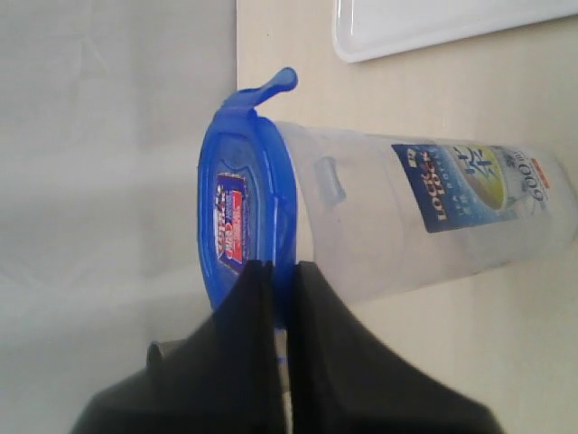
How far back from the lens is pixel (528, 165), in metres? 0.220 m from the camera.
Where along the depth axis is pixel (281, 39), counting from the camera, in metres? 0.472 m.
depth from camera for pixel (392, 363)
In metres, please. Roughly 0.071 m.
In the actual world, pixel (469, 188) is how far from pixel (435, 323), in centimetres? My estimate is 15.8 cm.
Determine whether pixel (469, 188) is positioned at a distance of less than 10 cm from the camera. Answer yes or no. no
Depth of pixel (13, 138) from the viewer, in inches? 18.6 in or so.
